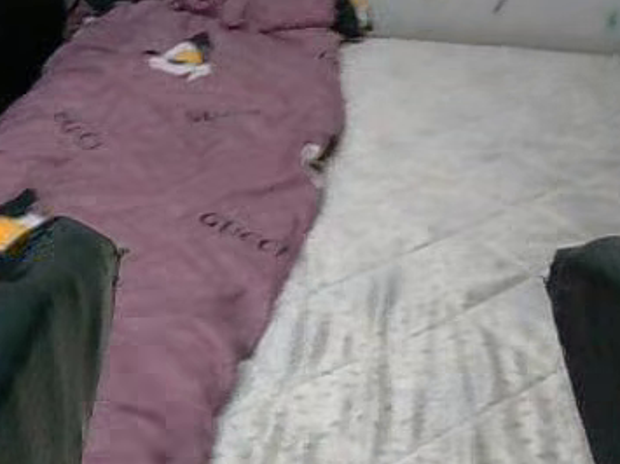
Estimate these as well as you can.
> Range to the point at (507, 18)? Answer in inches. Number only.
47.5
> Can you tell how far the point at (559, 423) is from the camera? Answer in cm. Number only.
52.0
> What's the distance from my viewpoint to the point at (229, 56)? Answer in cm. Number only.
100.7
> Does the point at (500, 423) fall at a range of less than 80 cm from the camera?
Yes.
